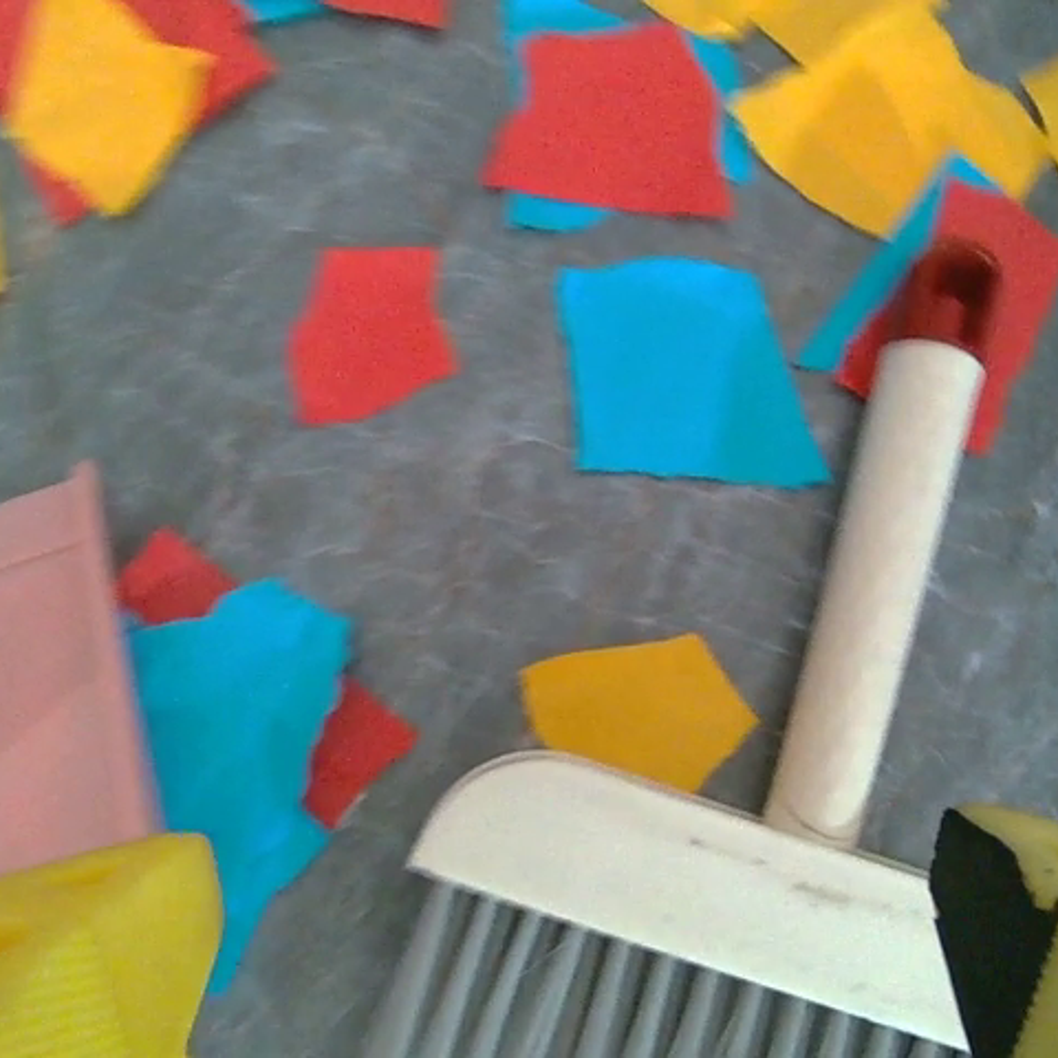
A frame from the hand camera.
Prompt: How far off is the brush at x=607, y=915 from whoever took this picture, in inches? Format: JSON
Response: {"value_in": 6.9}

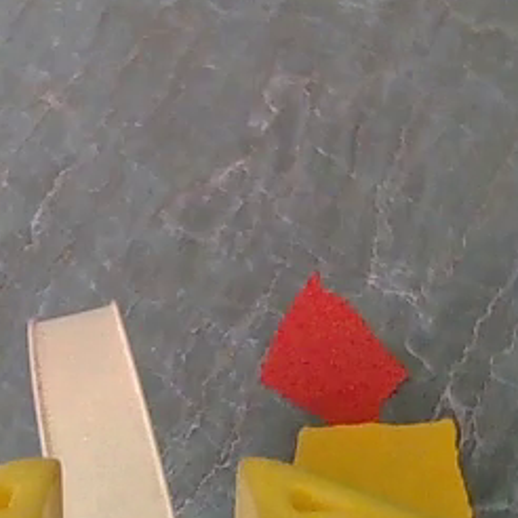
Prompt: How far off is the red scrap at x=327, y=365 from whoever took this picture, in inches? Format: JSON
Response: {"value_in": 10.8}

